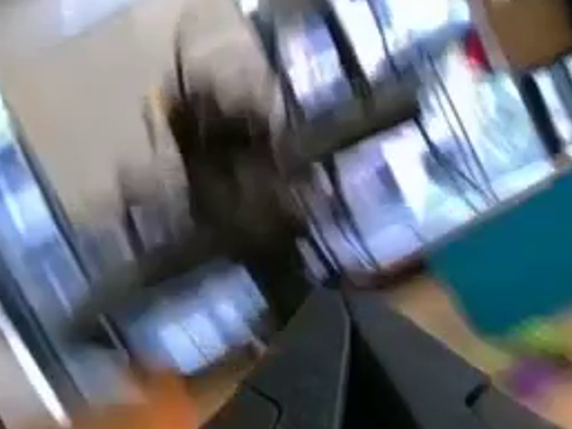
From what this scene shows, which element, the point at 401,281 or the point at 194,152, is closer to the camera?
the point at 194,152

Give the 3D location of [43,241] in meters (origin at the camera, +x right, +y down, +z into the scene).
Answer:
(-1.165, 0.126, 3.468)

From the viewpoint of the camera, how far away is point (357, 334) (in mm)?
90

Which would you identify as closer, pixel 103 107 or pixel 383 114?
pixel 383 114

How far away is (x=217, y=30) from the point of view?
3.145 metres

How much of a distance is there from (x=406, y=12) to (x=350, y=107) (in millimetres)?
2473

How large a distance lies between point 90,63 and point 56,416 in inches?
106.14

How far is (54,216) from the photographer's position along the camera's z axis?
3.406 meters

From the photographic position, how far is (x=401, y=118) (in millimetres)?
1181

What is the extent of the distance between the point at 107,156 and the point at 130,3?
0.695m

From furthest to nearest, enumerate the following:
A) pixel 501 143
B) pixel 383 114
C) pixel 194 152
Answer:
pixel 501 143 > pixel 383 114 > pixel 194 152

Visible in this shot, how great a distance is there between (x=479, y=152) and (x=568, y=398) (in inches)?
129.47

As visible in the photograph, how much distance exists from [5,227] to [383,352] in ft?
11.911

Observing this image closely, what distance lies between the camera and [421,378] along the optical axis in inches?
3.01

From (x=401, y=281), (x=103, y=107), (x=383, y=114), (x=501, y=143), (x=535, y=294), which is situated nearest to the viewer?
(x=535, y=294)

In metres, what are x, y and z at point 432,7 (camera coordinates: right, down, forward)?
(0.727, -1.025, 3.548)

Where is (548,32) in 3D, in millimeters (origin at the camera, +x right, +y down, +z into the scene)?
(852, -593, 2326)

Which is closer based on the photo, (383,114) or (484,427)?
(484,427)

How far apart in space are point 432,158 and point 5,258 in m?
2.129

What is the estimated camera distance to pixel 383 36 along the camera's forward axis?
350.8 cm

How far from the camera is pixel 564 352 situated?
0.515m

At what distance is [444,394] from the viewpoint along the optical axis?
0.239 feet

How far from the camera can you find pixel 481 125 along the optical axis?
360.8 centimetres
